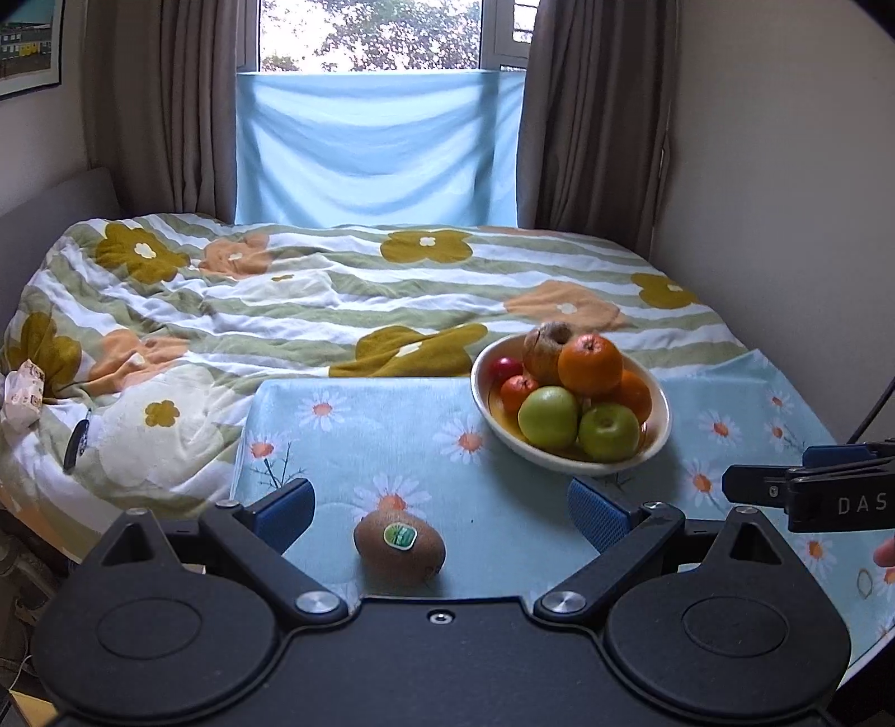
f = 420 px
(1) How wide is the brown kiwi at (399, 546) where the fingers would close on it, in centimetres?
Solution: I'd put it at 6.2 cm.
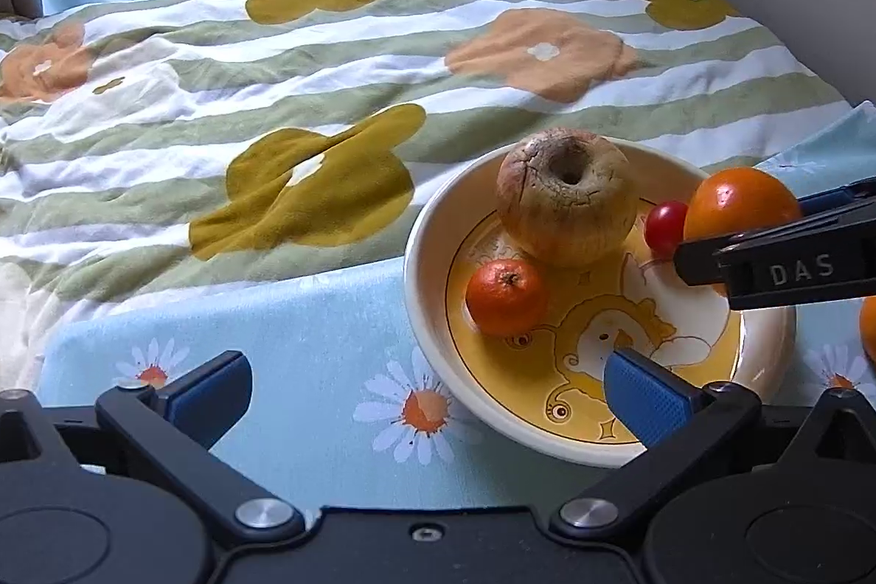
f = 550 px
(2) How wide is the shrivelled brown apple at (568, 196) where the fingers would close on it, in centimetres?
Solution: I'd put it at 7.0 cm.
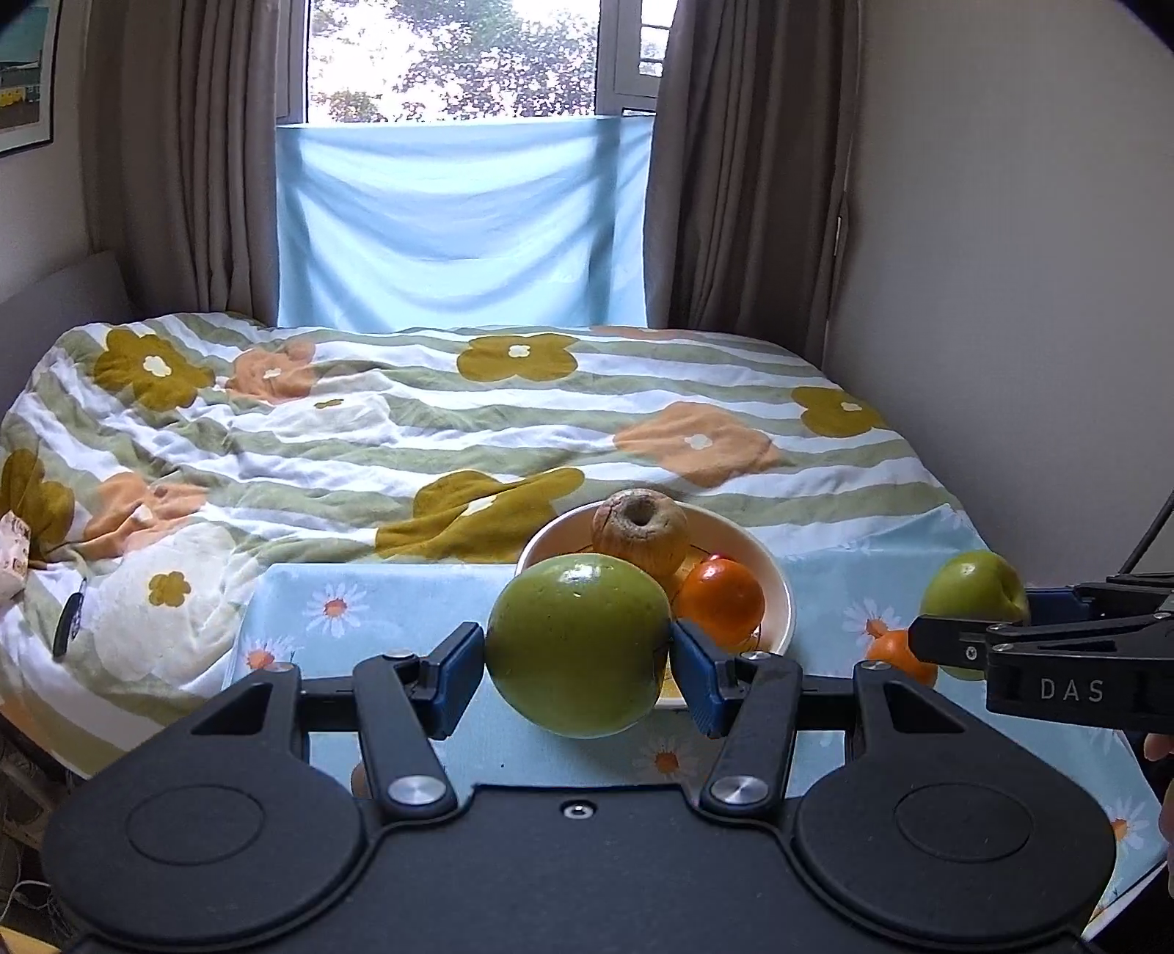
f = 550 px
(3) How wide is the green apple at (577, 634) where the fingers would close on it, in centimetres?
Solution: I'd put it at 4.8 cm.
